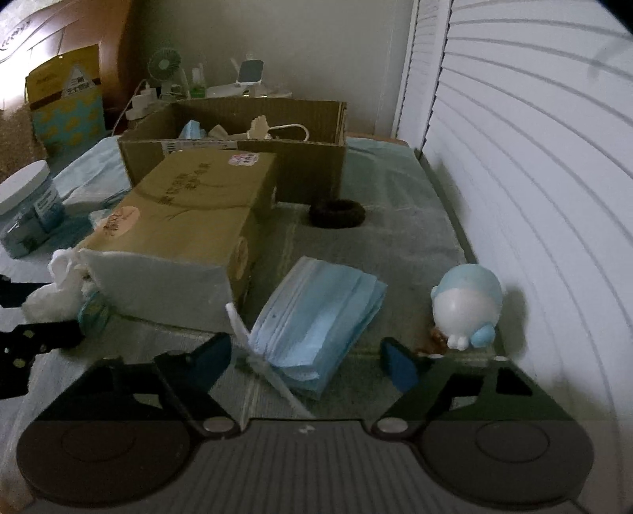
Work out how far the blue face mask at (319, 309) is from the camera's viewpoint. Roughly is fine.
6 inches
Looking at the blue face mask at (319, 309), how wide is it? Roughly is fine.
2 inches
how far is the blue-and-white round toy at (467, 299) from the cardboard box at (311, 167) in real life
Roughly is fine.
6 inches
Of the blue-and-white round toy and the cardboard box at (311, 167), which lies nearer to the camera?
the blue-and-white round toy
